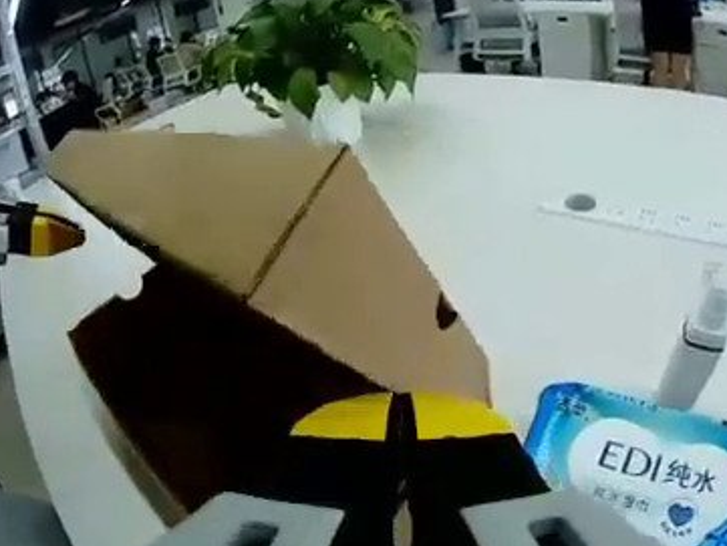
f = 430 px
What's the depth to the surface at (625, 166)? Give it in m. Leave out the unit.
0.492

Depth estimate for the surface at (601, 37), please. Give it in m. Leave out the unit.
2.355

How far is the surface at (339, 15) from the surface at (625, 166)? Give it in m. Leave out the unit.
0.488

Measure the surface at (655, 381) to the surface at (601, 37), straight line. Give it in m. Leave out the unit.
3.117

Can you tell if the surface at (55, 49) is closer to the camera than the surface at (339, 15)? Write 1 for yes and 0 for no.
0

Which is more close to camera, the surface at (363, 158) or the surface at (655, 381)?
surface at (655, 381)

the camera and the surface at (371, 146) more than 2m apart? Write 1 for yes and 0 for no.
0

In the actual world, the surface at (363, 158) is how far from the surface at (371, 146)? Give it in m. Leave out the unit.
0.053

